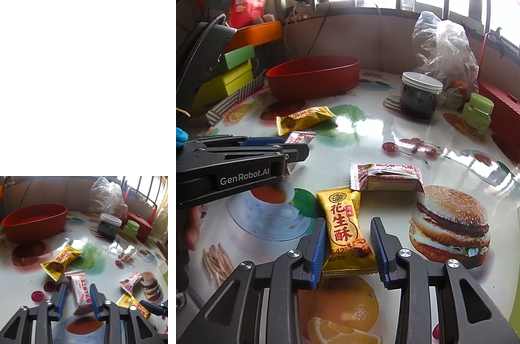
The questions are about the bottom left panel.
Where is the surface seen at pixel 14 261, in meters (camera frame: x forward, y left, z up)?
(0.135, 0.144, 0.000)

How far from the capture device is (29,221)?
0.833 feet

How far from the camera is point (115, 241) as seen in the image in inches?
10.03

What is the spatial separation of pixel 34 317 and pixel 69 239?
0.190m

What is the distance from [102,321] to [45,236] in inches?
8.45

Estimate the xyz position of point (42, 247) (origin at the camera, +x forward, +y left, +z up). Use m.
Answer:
(0.175, 0.094, 0.029)

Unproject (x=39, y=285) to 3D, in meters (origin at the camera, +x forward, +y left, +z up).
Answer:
(0.119, 0.071, -0.040)

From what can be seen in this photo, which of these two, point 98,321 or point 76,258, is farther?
point 76,258

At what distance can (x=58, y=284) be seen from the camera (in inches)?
5.05

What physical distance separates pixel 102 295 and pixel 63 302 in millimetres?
46

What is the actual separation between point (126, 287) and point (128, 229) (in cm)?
24.6

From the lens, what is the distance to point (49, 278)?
0.430ft

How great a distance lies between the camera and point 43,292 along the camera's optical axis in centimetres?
11.3

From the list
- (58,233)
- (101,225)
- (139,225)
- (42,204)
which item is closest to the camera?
(58,233)

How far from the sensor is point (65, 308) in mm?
106

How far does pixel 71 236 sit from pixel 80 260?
8.9 cm

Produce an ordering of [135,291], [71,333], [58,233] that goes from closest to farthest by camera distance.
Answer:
1. [71,333]
2. [135,291]
3. [58,233]

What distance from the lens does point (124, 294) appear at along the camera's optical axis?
13.1 cm

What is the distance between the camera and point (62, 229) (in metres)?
0.240

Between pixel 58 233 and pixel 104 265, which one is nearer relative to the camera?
pixel 104 265

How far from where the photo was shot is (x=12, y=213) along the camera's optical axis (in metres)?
0.193

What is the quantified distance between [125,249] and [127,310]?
0.685ft

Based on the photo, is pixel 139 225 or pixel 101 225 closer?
pixel 101 225
